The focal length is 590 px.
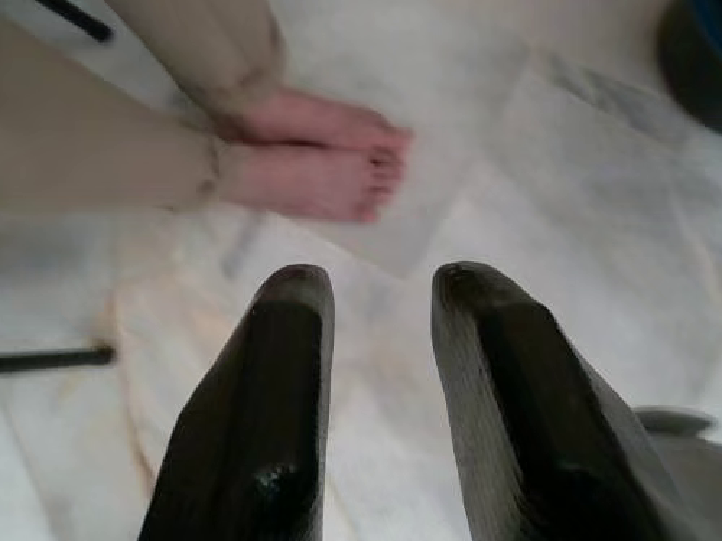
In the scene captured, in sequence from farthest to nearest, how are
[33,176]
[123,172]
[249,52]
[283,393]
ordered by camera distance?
1. [249,52]
2. [123,172]
3. [33,176]
4. [283,393]

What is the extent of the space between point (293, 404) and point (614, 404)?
0.035 m

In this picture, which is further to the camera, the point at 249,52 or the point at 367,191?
the point at 367,191

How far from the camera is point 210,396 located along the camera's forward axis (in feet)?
0.215

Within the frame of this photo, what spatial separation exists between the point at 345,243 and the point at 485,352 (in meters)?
0.621

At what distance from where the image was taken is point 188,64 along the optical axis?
1.634 ft

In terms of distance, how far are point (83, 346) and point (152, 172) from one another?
14.76 inches

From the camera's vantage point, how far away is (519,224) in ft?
2.193

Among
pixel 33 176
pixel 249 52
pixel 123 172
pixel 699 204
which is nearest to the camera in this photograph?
pixel 33 176

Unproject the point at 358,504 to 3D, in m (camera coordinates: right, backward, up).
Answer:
(-0.003, -0.655, -0.256)

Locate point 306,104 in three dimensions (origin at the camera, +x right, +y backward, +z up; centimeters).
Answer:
(-6.0, -63.8, 18.3)

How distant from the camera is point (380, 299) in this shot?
67.8cm

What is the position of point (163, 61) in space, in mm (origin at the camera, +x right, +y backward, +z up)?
(-174, -502, 184)

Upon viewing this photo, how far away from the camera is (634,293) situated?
2.128 feet

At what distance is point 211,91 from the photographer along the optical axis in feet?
1.799

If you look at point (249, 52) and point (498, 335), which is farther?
point (249, 52)

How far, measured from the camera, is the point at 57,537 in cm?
71.5

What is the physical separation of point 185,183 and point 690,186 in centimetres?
53.8

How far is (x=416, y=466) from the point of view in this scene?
65.3 cm

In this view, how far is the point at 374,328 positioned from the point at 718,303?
36.9 centimetres

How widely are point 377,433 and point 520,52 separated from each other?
1.548ft

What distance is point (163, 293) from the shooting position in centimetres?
72.1

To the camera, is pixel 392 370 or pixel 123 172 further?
pixel 392 370
